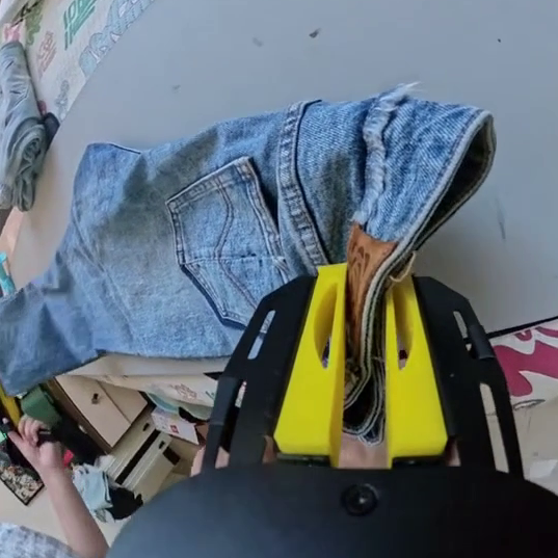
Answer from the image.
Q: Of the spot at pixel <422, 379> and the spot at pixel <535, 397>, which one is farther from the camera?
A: Between the spot at pixel <535, 397> and the spot at pixel <422, 379>, the one lying at greater depth is the spot at pixel <535, 397>.
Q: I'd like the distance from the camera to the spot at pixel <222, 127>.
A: In this image, the depth of the spot at pixel <222, 127> is roughly 19.4 centimeters.
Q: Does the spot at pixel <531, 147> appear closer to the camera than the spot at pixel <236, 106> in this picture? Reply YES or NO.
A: YES
